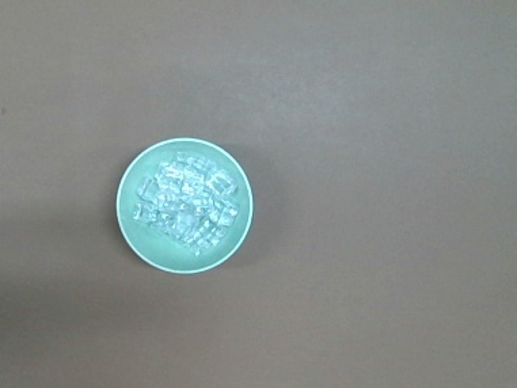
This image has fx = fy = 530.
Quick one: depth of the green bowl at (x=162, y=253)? 54.8 cm
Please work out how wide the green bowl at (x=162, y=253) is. 13.7 cm
